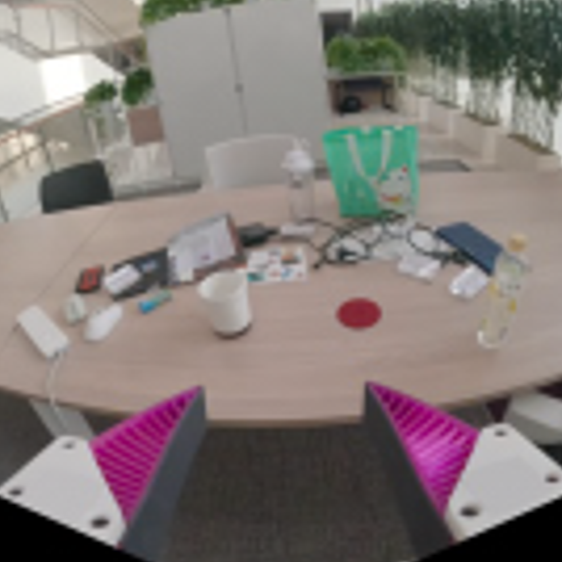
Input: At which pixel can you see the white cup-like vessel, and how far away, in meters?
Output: [228, 299], 0.667m
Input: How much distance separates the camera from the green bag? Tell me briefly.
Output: Its depth is about 0.971m.
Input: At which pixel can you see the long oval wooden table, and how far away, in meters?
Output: [316, 350], 0.674m
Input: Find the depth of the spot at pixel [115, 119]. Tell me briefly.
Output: I'd estimate 3.231m.
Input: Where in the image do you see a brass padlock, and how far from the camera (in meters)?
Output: I don't see a brass padlock.
